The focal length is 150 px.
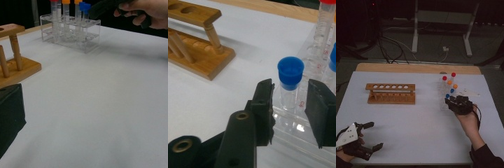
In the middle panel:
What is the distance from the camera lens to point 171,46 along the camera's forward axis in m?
0.264

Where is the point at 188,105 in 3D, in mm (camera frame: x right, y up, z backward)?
(-91, -31, -237)

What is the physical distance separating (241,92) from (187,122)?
81mm

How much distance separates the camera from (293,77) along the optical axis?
0.243 ft

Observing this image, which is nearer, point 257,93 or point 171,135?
point 257,93

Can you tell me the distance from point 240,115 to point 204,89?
0.625 ft

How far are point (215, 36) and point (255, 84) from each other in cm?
9.7

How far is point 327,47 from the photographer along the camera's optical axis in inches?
6.40

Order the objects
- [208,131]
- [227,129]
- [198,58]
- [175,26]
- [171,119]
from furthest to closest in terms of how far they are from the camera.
1. [175,26]
2. [198,58]
3. [171,119]
4. [208,131]
5. [227,129]

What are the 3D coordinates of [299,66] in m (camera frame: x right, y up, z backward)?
(0.025, 0.009, -0.078)

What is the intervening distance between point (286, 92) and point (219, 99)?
16.3cm

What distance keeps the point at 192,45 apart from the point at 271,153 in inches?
9.40

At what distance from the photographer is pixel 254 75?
9.83 inches

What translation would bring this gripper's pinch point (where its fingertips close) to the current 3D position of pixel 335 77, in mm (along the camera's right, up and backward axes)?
(41, 12, -3)

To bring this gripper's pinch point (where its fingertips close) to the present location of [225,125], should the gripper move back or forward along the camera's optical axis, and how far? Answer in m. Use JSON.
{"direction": "forward", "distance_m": 0.096}

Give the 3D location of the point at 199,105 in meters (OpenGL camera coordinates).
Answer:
(-0.074, -0.032, -0.232)

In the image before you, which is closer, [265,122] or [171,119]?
[265,122]

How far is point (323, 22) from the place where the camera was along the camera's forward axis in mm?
152

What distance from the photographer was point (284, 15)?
0.389 m

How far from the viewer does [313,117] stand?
0.085 metres

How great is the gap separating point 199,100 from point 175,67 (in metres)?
0.098

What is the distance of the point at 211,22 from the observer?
218 mm

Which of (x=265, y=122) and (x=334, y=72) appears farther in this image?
(x=334, y=72)

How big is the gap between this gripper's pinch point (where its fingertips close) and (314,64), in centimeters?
6.4

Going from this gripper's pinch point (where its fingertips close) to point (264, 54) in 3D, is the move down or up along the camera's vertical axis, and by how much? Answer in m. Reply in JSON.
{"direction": "up", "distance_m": 0.059}

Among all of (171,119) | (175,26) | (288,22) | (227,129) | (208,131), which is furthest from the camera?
(175,26)

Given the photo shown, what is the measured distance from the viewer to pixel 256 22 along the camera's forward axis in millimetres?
350
